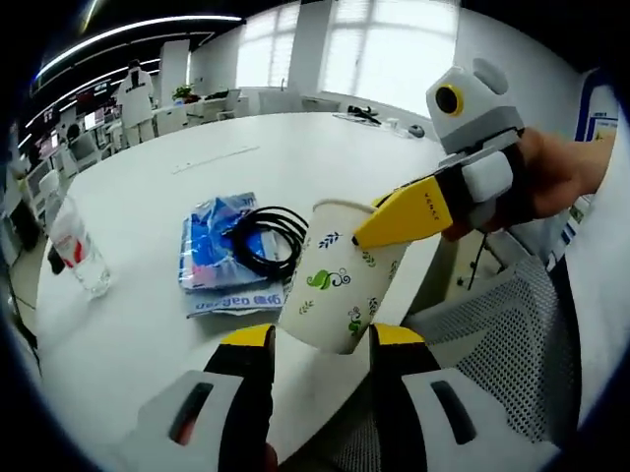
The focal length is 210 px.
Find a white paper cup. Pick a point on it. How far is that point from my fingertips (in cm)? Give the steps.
Where the fingertips would meet: at (318, 314), depth ≈ 12.4 cm
White paper cup: at (340, 282), depth ≈ 10.4 cm
Ahead = object depth - fingertip depth = 10.4 - 12.4 = -2.0 cm
Right of the fingertips ≈ 1.2 cm
Down from the fingertips ≈ -2.6 cm
Total distance = sqrt(ahead^2 + right^2 + down^2) = sqrt((-2.0)^2 + 1.2^2 + (-2.6)^2) = 3.5 cm
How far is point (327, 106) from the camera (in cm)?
233.5
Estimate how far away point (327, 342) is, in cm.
10.2
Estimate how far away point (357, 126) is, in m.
1.165
